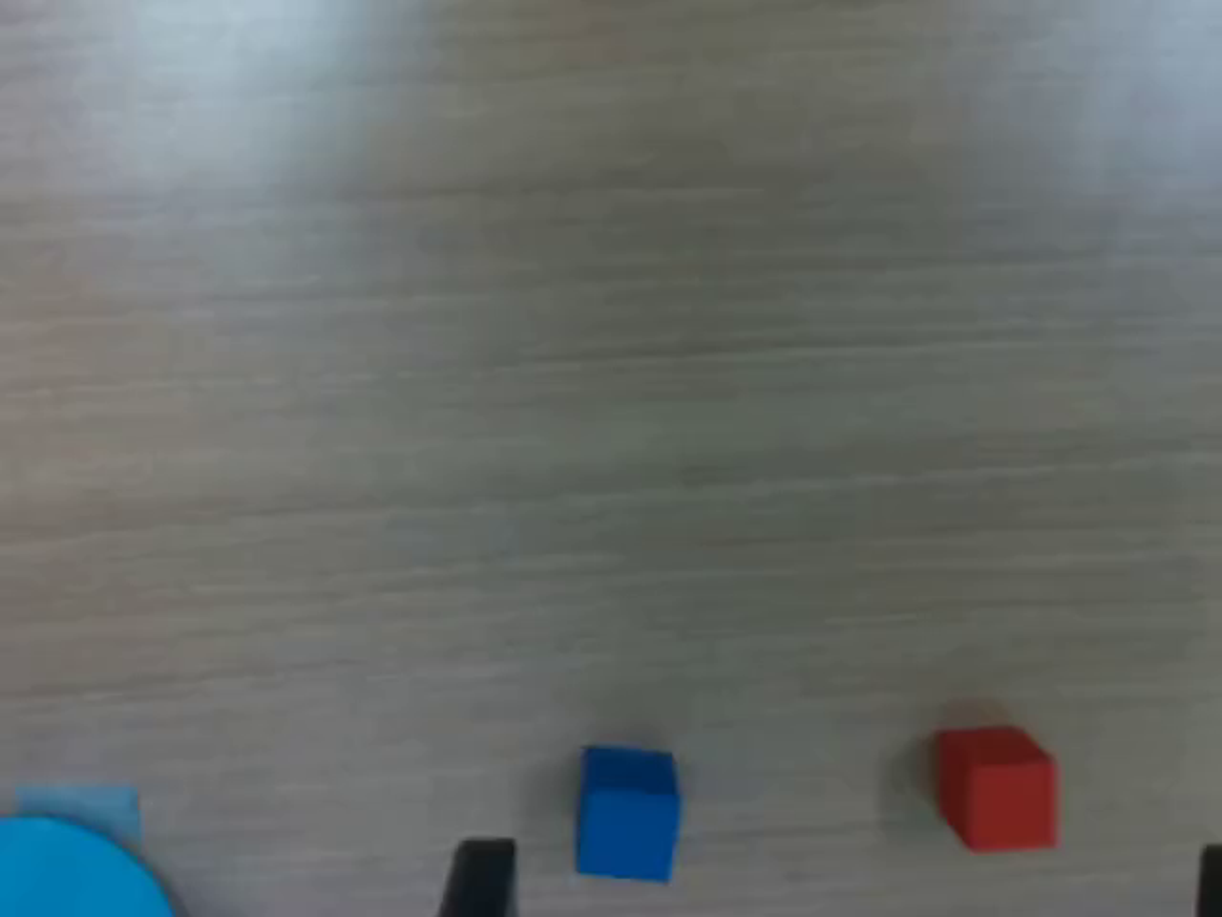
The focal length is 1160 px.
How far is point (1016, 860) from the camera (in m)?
0.353
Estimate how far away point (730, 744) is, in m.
0.338
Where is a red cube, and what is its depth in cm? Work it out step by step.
Position in the image: (995, 774)
Edge pixels: (993, 729), (1001, 851)
Apparent size = √((1001 - 993)² + (851 - 729)²) = 122 px
Physical size ≈ 3.3 cm
Distance = focal length · physical size / apparent size = 1160 · 3.3 / 122 = 31.4 cm
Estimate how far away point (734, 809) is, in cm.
34.3
